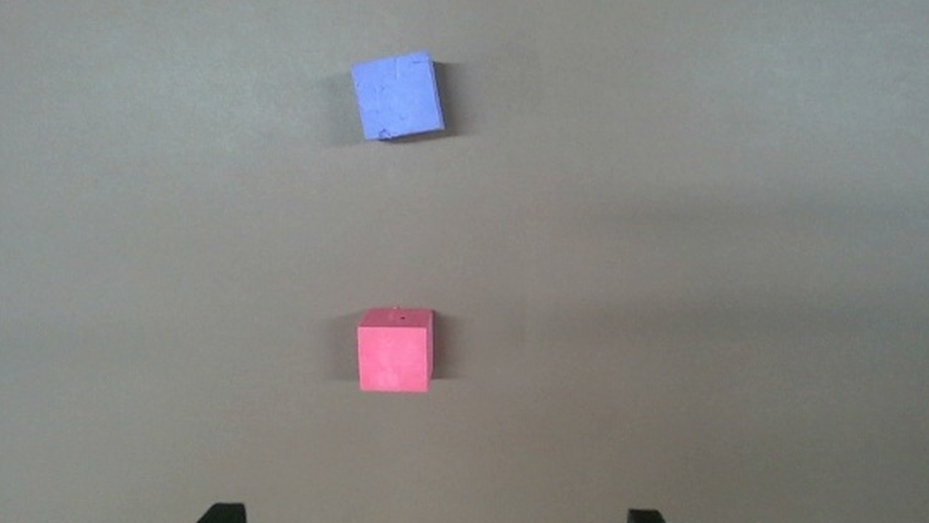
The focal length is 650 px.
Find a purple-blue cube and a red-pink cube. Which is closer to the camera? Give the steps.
Purple-blue cube: pixel (397, 97), depth ≈ 50.5 cm
Red-pink cube: pixel (395, 351), depth ≈ 55.8 cm
Comparison: 50.5 < 55.8
Closer: purple-blue cube
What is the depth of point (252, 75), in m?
0.557
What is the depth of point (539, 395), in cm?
63.0
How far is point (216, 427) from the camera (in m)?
0.640
